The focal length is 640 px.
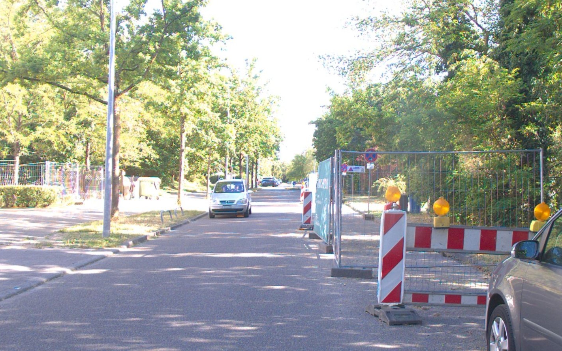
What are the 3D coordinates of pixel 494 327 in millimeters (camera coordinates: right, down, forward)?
(1756, 1197, 5148)

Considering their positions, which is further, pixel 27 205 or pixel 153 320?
pixel 27 205

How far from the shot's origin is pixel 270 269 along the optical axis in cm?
1106

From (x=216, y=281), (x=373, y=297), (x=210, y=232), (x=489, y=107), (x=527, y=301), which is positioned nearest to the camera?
(x=527, y=301)

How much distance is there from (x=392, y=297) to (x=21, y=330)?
4034 millimetres

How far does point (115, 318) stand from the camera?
7.26 meters

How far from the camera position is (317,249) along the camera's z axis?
565 inches

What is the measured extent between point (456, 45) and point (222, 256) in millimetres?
11656

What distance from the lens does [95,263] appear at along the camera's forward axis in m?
12.5

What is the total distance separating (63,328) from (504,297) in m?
4.51

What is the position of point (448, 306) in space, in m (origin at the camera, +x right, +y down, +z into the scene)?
(2.05, 1.54, 7.70)

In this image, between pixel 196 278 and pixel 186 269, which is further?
pixel 186 269

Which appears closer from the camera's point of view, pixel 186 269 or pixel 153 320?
pixel 153 320

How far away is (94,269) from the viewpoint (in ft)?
37.7

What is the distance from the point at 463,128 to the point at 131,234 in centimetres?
924

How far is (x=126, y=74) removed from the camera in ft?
76.5

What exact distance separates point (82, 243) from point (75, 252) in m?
1.50

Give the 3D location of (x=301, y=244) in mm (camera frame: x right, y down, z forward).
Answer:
(508, 1606, 15428)

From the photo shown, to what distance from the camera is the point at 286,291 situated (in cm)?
891

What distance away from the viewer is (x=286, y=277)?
10079 mm

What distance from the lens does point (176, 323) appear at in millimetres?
6951

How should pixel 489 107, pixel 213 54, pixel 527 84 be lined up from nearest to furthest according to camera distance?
pixel 489 107 < pixel 527 84 < pixel 213 54

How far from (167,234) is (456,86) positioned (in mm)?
9306
